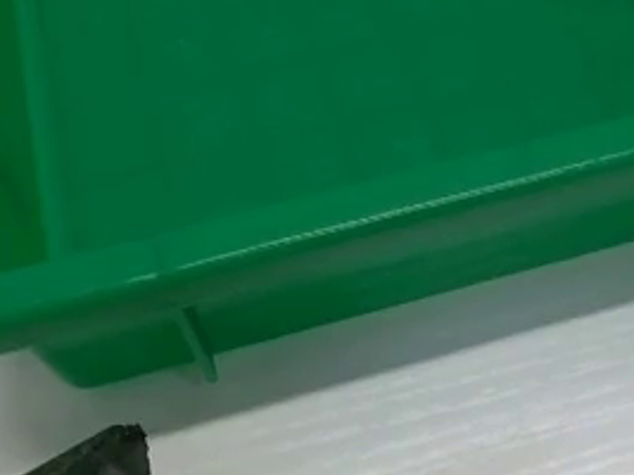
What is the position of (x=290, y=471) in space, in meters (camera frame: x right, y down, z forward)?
(-0.006, 0.052, 0.206)

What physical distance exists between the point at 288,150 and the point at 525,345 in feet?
0.28

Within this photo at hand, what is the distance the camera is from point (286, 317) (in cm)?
22.1

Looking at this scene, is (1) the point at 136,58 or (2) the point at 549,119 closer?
(2) the point at 549,119

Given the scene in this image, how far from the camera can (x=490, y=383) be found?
0.21m

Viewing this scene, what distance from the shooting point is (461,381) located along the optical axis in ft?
0.70

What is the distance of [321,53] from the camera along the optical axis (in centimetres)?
28.0

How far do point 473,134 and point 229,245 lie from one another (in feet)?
0.32

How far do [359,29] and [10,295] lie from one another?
14.1cm

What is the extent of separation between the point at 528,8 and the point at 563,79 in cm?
3.0

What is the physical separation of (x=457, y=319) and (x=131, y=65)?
126 millimetres

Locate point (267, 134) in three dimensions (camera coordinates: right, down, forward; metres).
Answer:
(-0.013, -0.028, 0.264)

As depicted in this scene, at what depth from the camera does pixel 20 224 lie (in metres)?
0.24

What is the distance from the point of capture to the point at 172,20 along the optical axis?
0.29 metres

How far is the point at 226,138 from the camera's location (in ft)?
0.87

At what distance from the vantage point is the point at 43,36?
293mm

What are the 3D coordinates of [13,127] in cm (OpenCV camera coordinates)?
(-7.9, -2.8, 26.1)

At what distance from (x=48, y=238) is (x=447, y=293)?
0.10 m

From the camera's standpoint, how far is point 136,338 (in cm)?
21.2

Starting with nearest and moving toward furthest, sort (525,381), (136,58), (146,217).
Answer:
(525,381), (146,217), (136,58)

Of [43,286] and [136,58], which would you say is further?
[136,58]

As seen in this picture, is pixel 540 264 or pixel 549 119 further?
pixel 549 119

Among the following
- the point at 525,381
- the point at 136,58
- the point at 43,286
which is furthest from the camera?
the point at 136,58
